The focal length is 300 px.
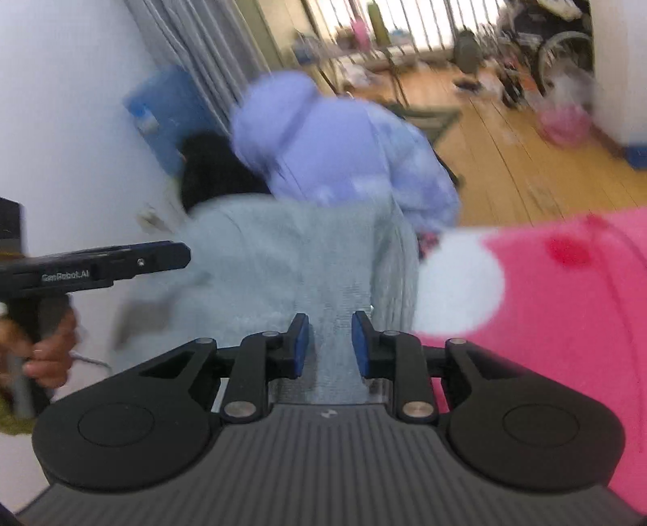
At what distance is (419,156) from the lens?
1.996 ft

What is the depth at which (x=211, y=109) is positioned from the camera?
1141mm

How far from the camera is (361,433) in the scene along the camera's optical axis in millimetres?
49

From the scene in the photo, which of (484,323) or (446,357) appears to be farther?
(484,323)

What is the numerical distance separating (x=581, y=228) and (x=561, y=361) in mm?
125

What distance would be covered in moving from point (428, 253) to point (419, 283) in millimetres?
30

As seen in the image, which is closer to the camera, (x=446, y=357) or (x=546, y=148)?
(x=446, y=357)

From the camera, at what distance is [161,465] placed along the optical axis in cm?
3.6

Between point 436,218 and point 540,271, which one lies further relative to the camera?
point 436,218

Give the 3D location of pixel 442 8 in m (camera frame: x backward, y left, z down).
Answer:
(-1.856, -1.007, -2.203)

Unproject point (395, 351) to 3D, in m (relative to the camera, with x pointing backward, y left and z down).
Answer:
(-0.084, -0.020, 0.028)

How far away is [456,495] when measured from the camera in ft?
0.106

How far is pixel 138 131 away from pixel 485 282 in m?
1.304

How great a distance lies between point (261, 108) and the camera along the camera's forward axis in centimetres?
59.7

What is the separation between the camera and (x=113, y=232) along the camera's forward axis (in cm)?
86.9

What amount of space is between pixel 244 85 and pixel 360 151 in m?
0.954

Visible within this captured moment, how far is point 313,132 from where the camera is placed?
1.928 feet
